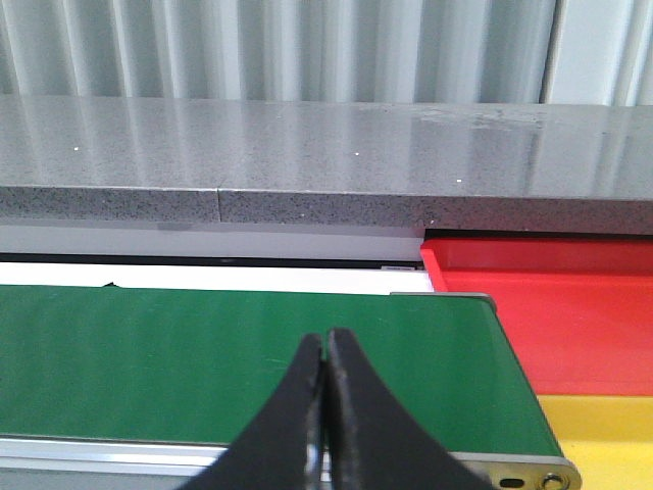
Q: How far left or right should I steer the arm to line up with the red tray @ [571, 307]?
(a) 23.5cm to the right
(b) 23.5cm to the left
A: a
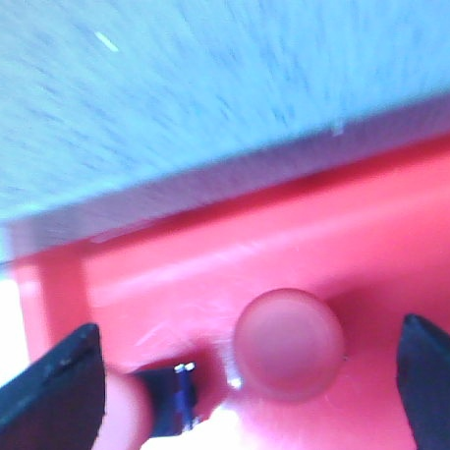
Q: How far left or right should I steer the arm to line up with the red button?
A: 1.1cm to the right
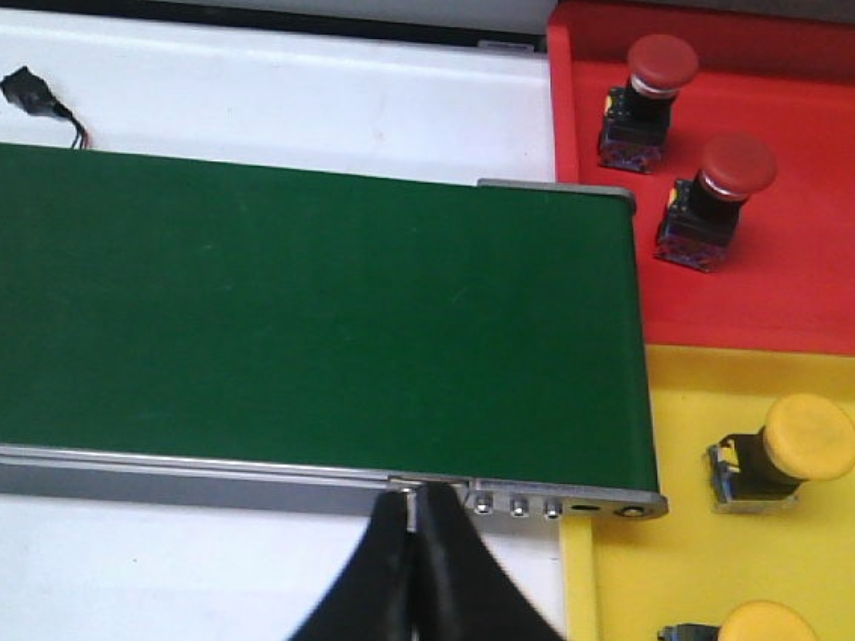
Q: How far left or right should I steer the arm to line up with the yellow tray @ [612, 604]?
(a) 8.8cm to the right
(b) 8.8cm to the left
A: a
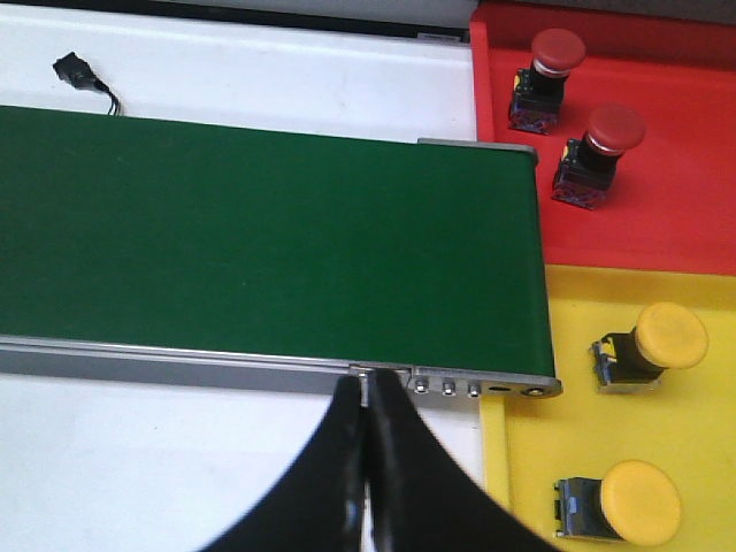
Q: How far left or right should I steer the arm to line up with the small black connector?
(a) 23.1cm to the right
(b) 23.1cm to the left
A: b
